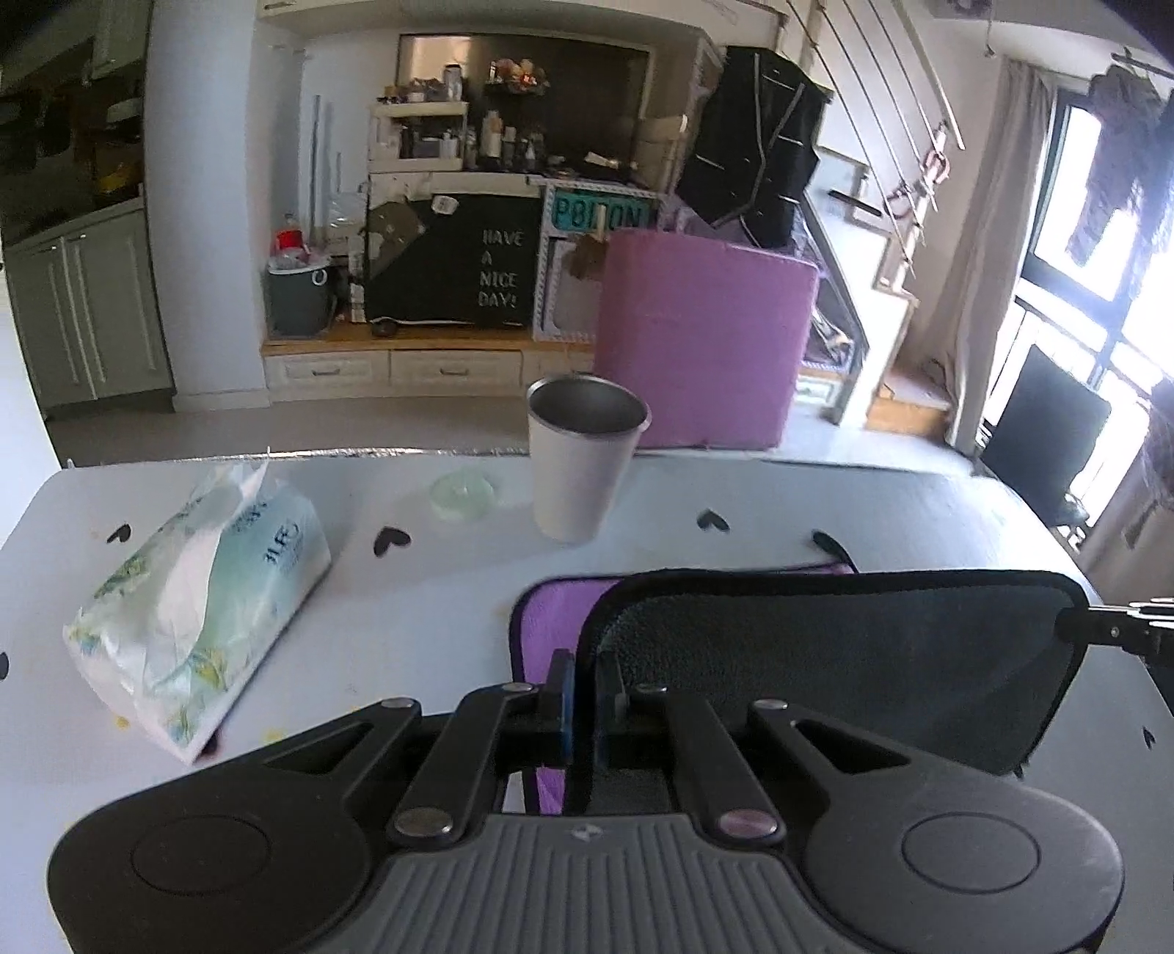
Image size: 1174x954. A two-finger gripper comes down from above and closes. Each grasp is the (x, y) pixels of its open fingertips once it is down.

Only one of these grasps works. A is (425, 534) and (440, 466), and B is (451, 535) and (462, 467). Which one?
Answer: B

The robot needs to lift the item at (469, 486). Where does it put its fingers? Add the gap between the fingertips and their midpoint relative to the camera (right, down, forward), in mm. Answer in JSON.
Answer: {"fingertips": [[424, 529], [480, 469]], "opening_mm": 86, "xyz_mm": [-104, -30, 426]}

